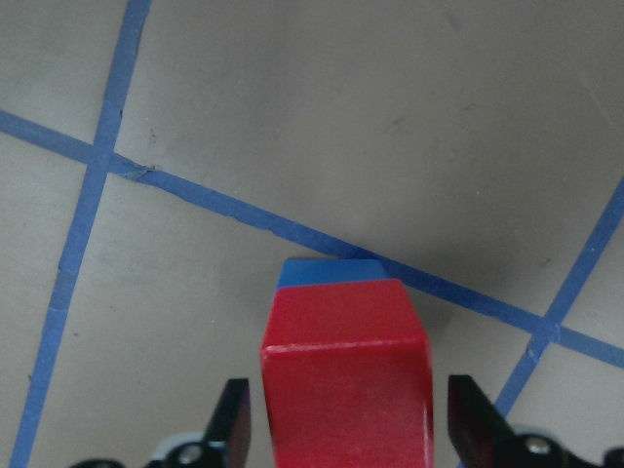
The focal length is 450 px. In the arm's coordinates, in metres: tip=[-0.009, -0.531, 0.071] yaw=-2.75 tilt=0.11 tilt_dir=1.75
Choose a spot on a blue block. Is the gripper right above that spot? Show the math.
Blue block: pixel (299, 272)
Spot straight below the gripper: (348, 400)
Gap right in the image ≈ -0.019 m
Gap up in the image ≈ 0.033 m
Image right, in the arm's axes = (cos(yaw), sin(yaw)) = (cos(-2.75), sin(-2.75)) = (-0.924, -0.382)
Image up, in the arm's axes = (-sin(yaw), cos(yaw)) = (0.382, -0.924)
Move = gap right × image right + gap up × image up = -0.019 × (-0.924, -0.382) + 0.033 × (0.382, -0.924) = (0.030, -0.023) m
Target = tip + move = (-0.009, -0.531) + (0.030, -0.023) = (0.021, -0.554) m
Length of the move = √(0.030² + (-0.023)²) = 0.038 m
Lined up (within 0.02 m)? 0.038 ≥ 0.02, so no
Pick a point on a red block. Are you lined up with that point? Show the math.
Red block: pixel (347, 363)
Spot straight below the gripper: (348, 400)
Gap right in the image ≈ -0.002 m
Gap up in the image ≈ 0.027 m
Image right, in the arm's axes = (cos(yaw), sin(yaw)) = (cos(-2.75), sin(-2.75)) = (-0.924, -0.382)
Image up, in the arm's axes = (-sin(yaw), cos(yaw)) = (0.382, -0.924)
Move = gap right × image right + gap up × image up = -0.002 × (-0.924, -0.382) + 0.027 × (0.382, -0.924) = (0.012, -0.024) m
Target = tip + move = (-0.009, -0.531) + (0.012, -0.024) = (0.003, -0.555) m
Length of the move = √(0.012² + (-0.024)²) = 0.027 m
Lined up (within 0.02 m)? 0.027 ≥ 0.02, so no
